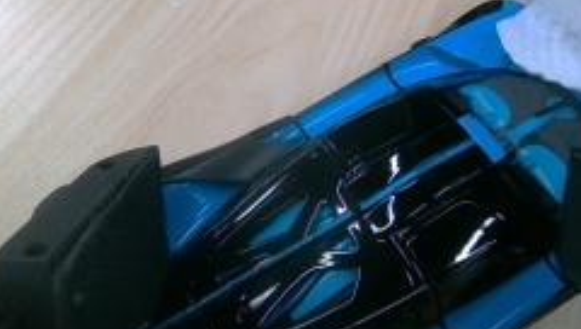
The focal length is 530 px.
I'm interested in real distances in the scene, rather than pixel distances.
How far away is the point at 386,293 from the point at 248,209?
0.029 m

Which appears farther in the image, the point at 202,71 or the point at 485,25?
the point at 202,71

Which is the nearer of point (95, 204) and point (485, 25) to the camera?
point (95, 204)

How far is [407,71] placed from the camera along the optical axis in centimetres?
11.7

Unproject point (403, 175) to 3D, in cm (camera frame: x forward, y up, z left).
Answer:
(9.6, -0.2, -2.1)

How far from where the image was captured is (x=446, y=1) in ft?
0.537

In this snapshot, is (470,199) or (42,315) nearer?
(42,315)

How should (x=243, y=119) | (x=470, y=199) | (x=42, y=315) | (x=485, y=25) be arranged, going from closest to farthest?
(x=42, y=315) → (x=470, y=199) → (x=485, y=25) → (x=243, y=119)

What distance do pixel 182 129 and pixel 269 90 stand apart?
2.7 cm

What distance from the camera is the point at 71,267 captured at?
6.2 centimetres

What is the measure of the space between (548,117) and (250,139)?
0.062 meters

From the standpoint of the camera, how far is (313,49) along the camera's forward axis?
6.21 inches

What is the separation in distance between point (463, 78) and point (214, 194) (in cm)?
5.9

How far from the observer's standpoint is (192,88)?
15.4 centimetres

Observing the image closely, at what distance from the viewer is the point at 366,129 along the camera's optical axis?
105 millimetres

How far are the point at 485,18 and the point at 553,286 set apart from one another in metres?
0.064

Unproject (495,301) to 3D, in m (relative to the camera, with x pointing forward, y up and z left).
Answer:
(0.093, -0.025, -0.037)

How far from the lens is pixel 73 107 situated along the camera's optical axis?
0.153 metres

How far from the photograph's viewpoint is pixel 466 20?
0.408 feet

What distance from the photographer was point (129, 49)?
16.2cm

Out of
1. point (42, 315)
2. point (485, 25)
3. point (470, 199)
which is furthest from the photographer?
point (485, 25)

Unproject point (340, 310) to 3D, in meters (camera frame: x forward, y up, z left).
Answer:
(0.090, -0.025, -0.008)
